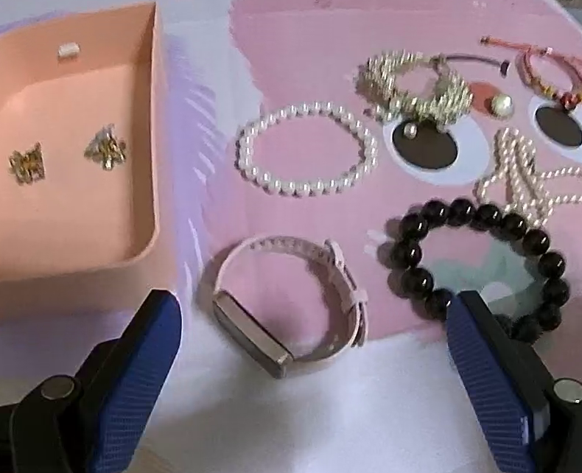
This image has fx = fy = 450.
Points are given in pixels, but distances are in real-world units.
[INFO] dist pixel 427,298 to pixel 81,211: 18.2 cm.
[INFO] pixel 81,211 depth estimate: 22.5 cm.
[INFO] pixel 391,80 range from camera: 26.7 cm.
